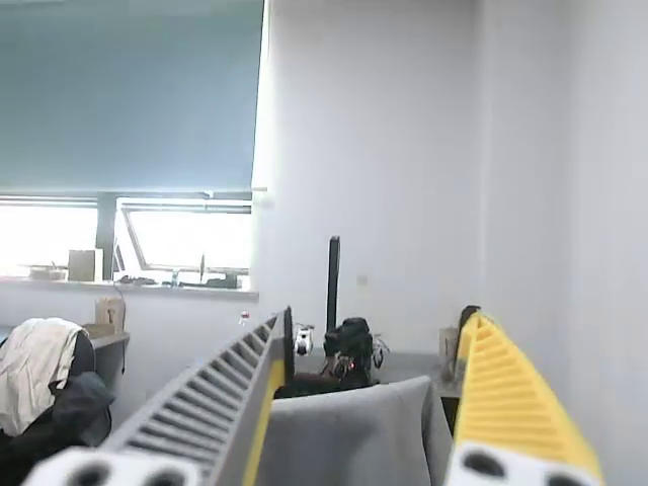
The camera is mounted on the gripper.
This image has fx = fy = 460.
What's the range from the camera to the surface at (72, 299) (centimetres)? Maybe 220.1 cm.
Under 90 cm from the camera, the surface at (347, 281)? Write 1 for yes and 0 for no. 0
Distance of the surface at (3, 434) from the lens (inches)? I'd say 56.6 in.
